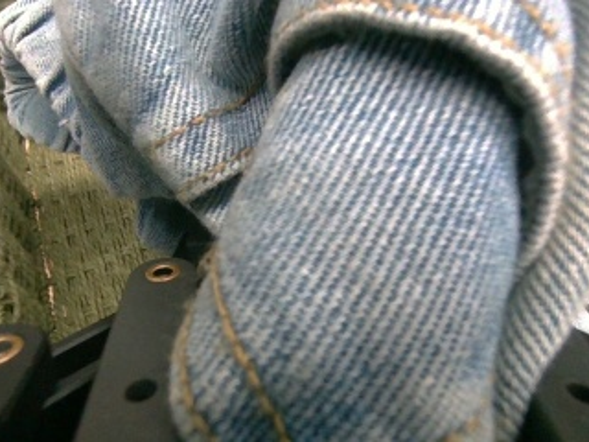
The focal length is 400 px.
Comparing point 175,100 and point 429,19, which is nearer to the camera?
point 429,19

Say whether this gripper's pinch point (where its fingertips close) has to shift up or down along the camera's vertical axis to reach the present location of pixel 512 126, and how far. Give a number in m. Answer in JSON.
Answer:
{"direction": "up", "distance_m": 0.019}

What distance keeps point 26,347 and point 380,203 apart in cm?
6.2

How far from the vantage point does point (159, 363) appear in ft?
0.207

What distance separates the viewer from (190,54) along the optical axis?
0.079 m

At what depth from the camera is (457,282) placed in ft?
0.168

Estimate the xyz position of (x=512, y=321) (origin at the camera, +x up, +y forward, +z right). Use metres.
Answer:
(-0.015, 0.059, 0.032)

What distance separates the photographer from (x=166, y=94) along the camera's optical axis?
80mm

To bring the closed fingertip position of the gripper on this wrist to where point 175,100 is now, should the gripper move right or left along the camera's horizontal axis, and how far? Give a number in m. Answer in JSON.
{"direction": "left", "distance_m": 0.031}

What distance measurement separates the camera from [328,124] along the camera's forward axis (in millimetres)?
53

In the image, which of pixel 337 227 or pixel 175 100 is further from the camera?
pixel 175 100

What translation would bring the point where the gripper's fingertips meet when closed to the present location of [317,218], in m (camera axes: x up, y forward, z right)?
(0.007, -0.061, -0.004)

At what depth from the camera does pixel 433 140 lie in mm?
52

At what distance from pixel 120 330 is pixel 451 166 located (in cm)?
6.0

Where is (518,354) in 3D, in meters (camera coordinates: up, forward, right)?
(-0.019, 0.059, 0.032)

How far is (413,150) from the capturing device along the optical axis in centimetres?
5.1

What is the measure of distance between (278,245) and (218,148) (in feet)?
0.118

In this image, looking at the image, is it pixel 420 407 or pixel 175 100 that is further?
pixel 175 100

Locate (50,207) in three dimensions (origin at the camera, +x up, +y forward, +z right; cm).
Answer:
(0.9, 24.4, -15.4)

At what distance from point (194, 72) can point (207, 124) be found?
0.035 feet

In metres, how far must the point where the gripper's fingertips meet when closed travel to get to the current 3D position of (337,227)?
0.062

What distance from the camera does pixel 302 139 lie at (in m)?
0.054

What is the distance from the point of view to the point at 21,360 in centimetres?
6.3

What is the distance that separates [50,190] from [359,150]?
25.7 cm
